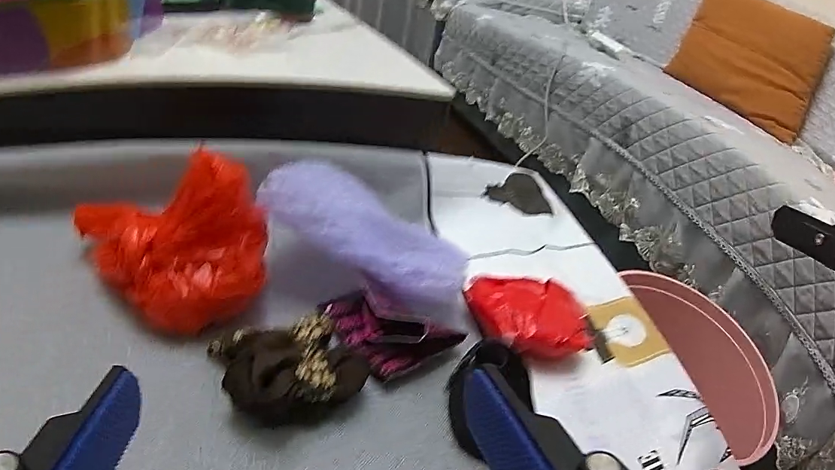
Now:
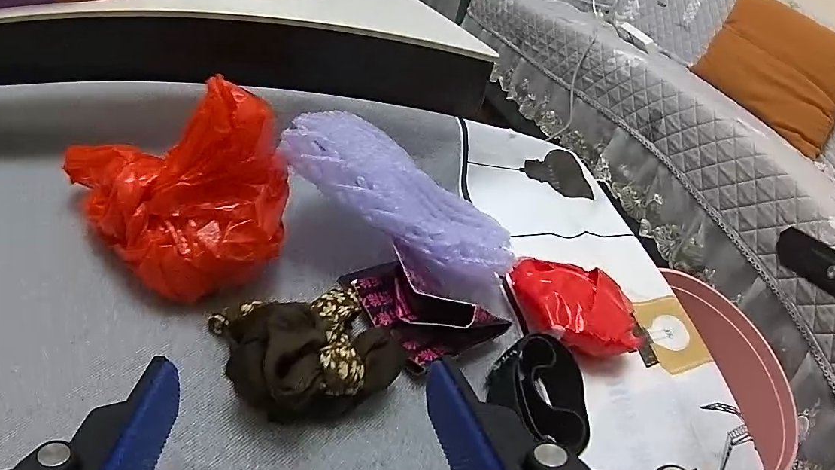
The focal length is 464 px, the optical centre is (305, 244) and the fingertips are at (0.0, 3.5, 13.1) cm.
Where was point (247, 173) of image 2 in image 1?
[231, 225]
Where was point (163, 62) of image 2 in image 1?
[154, 122]
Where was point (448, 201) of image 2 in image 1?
[408, 233]
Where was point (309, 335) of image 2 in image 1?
[287, 353]
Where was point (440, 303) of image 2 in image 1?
[396, 322]
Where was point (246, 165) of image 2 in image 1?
[230, 218]
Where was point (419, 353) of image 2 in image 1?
[385, 364]
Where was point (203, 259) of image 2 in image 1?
[199, 298]
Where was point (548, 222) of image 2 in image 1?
[509, 240]
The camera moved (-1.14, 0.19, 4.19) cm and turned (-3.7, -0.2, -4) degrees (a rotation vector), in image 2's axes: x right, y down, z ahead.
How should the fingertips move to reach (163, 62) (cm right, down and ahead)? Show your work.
Same point in image 1: (154, 122)
Lens distortion: too large to triangulate
Estimated depth ~ 30.2 cm
Right of the camera ~ -10.1 cm
Down from the camera ~ -12.9 cm
From the fingertips = (right, down, depth) - fingertips = (-10.1, -12.9, 30.2) - (0.0, 3.5, 13.1) = (-10.1, -16.4, 17.1) cm
Would closing now pinch that exact spot? no
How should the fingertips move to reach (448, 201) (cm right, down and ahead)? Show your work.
Same point in image 1: (408, 233)
Lens distortion: too large to triangulate
Estimated depth ~ 25.9 cm
Right of the camera ~ 8.3 cm
Down from the camera ~ -2.5 cm
From the fingertips = (right, down, depth) - fingertips = (8.3, -2.5, 25.9) - (0.0, 3.5, 13.1) = (8.3, -6.0, 12.8) cm
Would closing now pinch that exact spot? no
